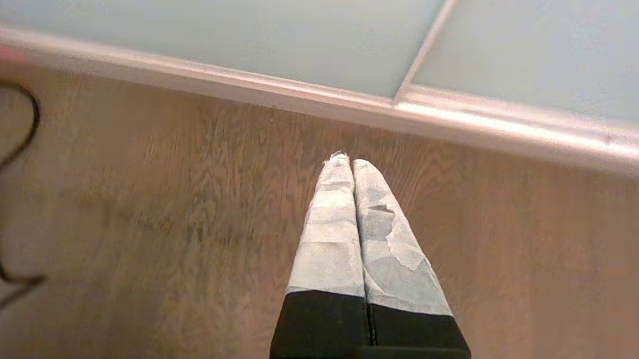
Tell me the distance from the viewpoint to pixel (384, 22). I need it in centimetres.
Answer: ~56.0 cm
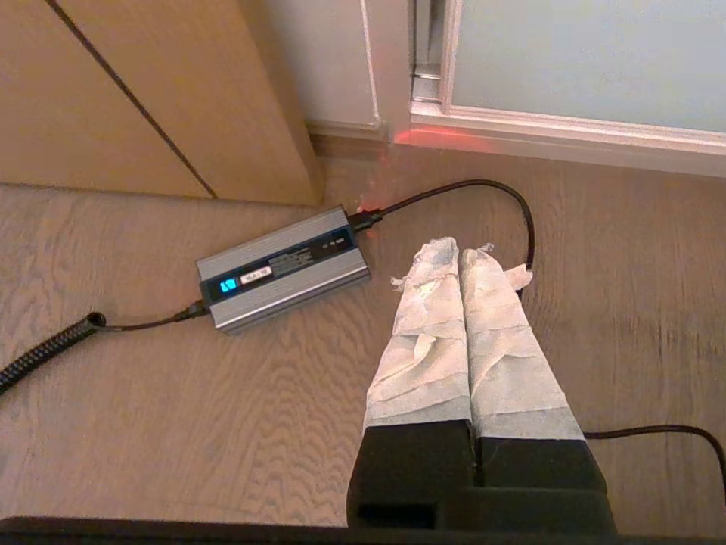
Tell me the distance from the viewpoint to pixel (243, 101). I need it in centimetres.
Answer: ~54.4 cm
